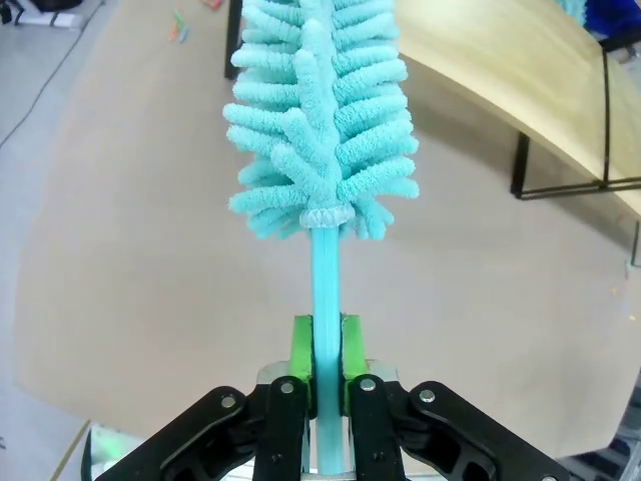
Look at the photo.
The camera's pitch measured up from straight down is 14°.
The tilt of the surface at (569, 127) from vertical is 89°.
